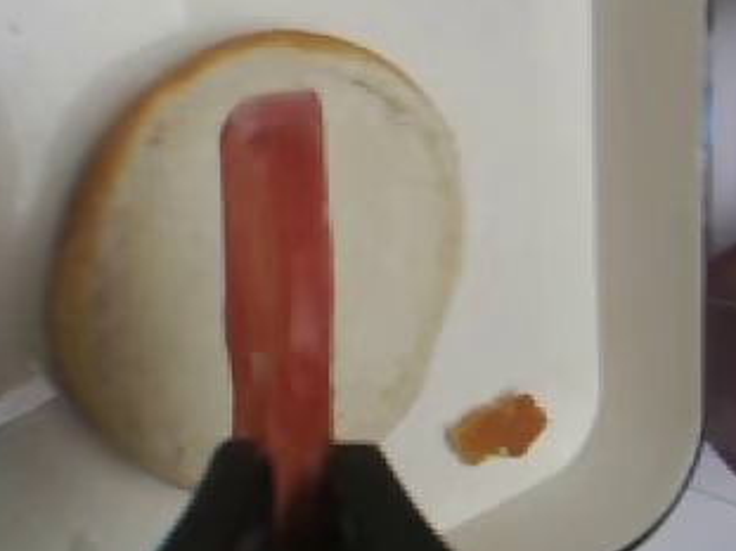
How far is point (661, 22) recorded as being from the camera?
0.832ft

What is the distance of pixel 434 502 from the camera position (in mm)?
269

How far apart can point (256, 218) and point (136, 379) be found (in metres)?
0.090

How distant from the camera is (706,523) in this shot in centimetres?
33.7

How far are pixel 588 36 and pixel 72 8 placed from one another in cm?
12.3

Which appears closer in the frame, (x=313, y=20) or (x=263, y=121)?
(x=263, y=121)

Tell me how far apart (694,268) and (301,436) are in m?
0.178

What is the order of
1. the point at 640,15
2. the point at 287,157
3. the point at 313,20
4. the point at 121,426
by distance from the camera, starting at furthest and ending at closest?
1. the point at 640,15
2. the point at 313,20
3. the point at 121,426
4. the point at 287,157

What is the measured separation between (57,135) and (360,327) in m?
0.068

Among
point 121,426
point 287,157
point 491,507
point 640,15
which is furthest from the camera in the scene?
point 491,507

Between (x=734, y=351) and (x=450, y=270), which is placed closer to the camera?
(x=450, y=270)

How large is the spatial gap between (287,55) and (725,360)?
142 mm

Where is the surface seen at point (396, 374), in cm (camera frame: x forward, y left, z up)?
(23.4, -0.6, -2.0)

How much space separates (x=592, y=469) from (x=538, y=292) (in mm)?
51

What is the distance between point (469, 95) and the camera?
0.810 ft

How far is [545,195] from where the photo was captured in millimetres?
267

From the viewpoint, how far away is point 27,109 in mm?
189

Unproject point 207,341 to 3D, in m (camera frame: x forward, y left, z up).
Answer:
(0.205, 0.029, -0.012)

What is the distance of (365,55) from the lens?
213 millimetres

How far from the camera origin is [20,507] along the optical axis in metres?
0.204

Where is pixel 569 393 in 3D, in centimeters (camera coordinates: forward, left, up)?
(28.9, -4.9, -2.9)

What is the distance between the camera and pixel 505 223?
0.261m

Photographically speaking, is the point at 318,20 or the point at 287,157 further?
the point at 318,20
